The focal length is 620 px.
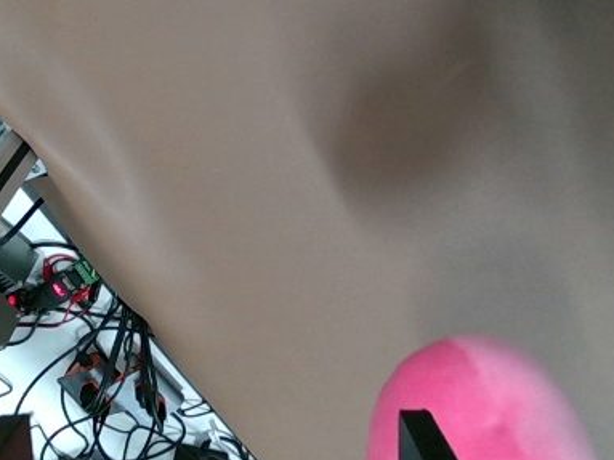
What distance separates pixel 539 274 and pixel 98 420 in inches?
23.68

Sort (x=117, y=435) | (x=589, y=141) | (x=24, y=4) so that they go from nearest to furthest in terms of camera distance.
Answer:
(x=24, y=4), (x=589, y=141), (x=117, y=435)

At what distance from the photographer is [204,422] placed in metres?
0.898

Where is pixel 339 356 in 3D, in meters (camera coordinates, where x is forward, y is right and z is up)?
(0.771, 0.037, -0.153)

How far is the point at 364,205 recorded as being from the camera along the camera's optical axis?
0.620 meters

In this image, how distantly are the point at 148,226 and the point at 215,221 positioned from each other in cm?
7.4

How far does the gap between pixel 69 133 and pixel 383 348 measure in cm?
43.4

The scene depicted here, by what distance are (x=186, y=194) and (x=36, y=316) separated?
0.291 metres

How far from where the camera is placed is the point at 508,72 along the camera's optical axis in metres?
0.525

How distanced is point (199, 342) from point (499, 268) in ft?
1.187

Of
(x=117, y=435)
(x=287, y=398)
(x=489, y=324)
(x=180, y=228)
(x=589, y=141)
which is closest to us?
(x=589, y=141)

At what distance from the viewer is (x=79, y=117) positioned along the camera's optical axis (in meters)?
0.564

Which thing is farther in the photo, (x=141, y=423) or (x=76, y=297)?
(x=141, y=423)

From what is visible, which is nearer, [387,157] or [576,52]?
[576,52]

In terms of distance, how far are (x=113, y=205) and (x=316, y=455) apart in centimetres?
50.2

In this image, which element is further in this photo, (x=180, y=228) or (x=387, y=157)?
(x=180, y=228)

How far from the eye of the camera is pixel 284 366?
0.790 meters

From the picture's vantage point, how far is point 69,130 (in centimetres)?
57.3

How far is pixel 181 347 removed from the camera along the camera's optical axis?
0.775m

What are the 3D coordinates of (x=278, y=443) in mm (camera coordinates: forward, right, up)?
(903, -43, -304)

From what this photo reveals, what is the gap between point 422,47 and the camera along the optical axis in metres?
0.512

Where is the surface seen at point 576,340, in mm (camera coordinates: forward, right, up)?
(734, 303, -124)

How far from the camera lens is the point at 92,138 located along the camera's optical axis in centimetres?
57.8
